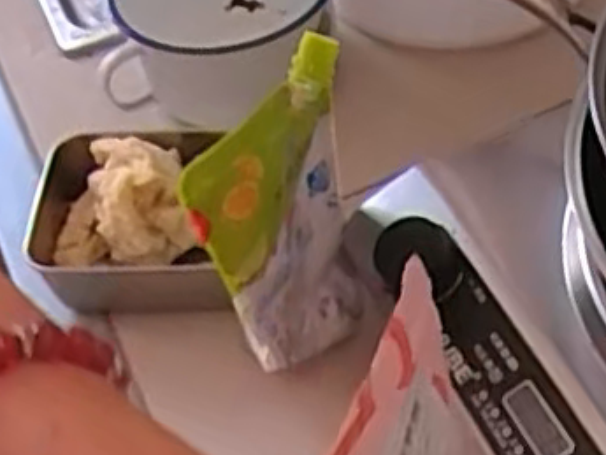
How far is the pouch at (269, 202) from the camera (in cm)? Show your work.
Edges: (302, 35), (330, 347)
Real size ≈ 15.9 cm
Apparent size = √((330 − 302)² + (347 − 35)²) = 313 px
Focal length ≈ 1080 px
Distance = focal length × real size / apparent size = 1080 × 15.9 / 313 = 54.9 cm
